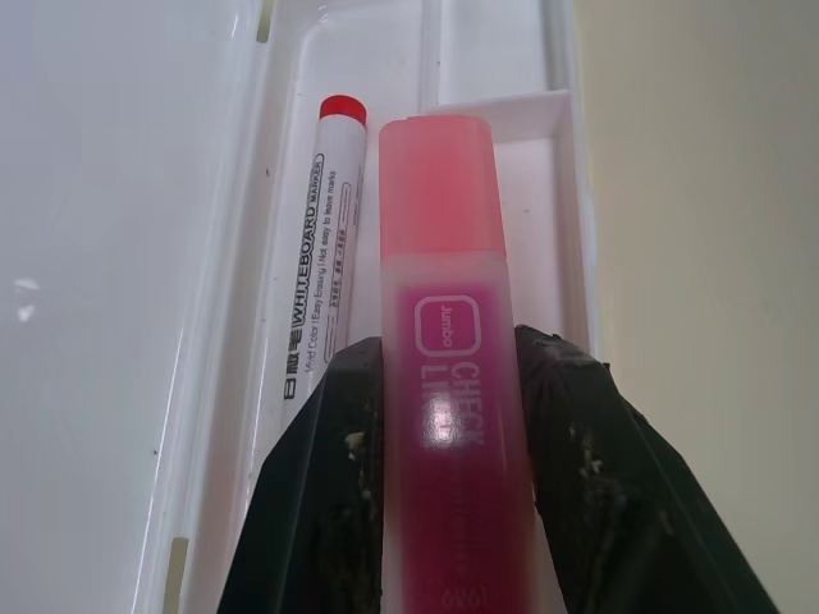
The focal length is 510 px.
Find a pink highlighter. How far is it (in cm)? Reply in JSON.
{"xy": [458, 523], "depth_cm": 7.9}
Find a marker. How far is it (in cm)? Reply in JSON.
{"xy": [320, 319], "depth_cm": 11.0}
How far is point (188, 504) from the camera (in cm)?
12.0
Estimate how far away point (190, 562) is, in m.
0.12
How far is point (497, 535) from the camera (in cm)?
7.9
